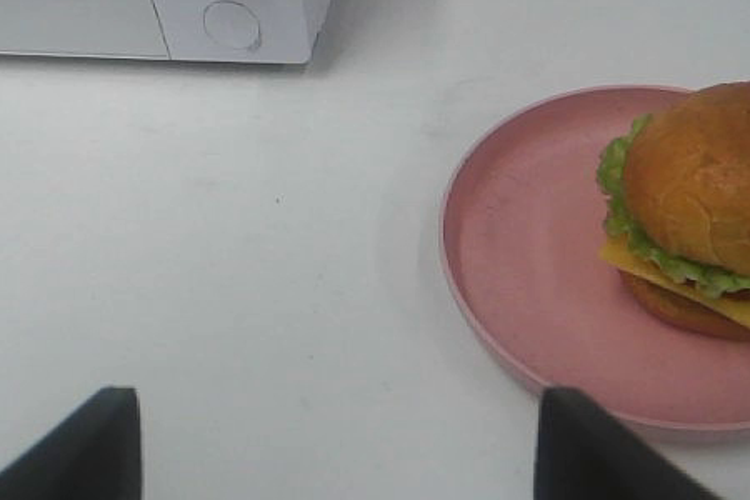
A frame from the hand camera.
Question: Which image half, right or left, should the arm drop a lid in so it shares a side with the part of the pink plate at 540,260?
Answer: right

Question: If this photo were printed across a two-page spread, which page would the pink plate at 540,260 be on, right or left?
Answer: right

